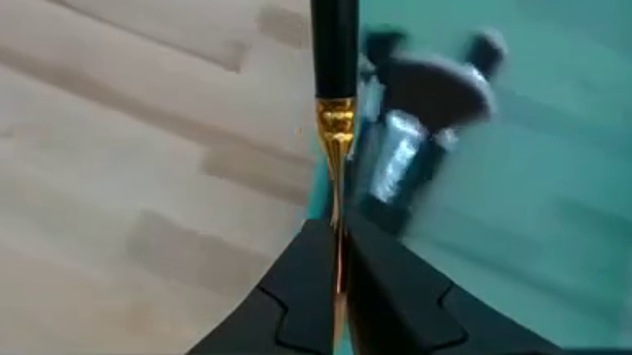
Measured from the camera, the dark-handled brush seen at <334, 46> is 9.8 centimeters away.
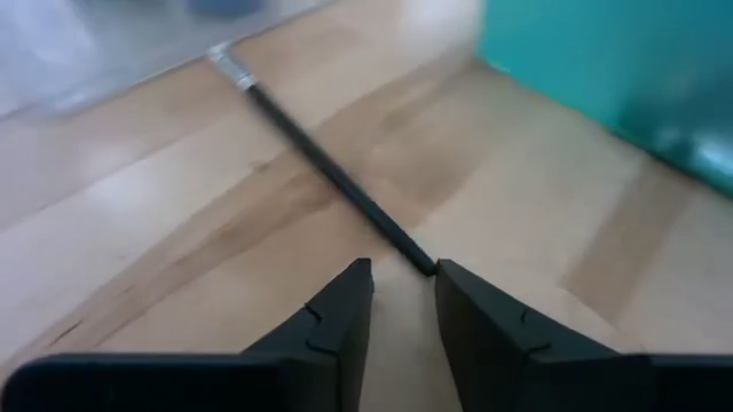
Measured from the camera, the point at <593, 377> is 4.2 centimeters away.
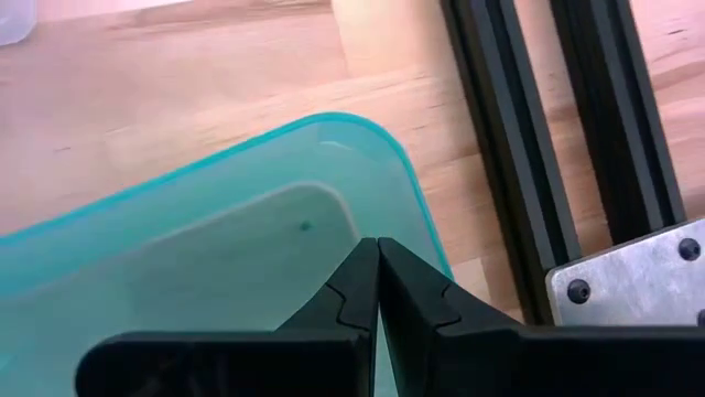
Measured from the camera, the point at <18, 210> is 13.0 centimeters away.
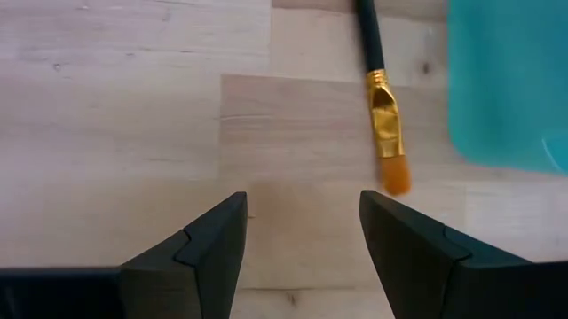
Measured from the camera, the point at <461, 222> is 13.6 centimeters away.
